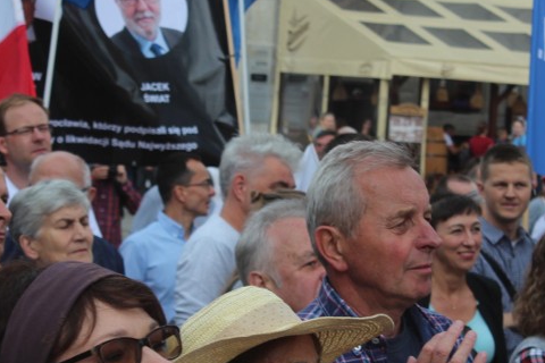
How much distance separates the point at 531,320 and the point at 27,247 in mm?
2069

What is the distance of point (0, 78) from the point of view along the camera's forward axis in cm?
751

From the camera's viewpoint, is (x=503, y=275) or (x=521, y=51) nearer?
(x=503, y=275)

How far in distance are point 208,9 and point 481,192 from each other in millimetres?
2146

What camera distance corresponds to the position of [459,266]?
18.4ft

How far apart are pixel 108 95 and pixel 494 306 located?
340 cm

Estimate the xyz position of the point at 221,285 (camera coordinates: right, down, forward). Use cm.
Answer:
(-23, 47, 598)

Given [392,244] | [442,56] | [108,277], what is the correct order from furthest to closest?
[442,56]
[392,244]
[108,277]

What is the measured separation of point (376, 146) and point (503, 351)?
2136mm

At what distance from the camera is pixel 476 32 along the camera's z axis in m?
21.8

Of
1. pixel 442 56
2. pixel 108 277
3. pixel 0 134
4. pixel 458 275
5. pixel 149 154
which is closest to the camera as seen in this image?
pixel 108 277

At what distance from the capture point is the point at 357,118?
2214 cm

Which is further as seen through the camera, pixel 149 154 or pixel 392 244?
pixel 149 154

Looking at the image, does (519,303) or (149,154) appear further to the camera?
(149,154)

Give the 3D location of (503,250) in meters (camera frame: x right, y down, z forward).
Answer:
(1.23, 0.37, 7.09)

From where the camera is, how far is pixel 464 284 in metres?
5.70

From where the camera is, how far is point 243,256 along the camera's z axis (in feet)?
16.0

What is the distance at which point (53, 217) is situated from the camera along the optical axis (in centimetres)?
545

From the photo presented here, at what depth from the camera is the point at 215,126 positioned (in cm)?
845

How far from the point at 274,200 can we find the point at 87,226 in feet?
2.66

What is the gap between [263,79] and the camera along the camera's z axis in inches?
869

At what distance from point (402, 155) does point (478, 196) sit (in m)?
3.84

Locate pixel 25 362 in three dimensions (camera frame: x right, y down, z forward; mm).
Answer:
(-488, 358, 2629)
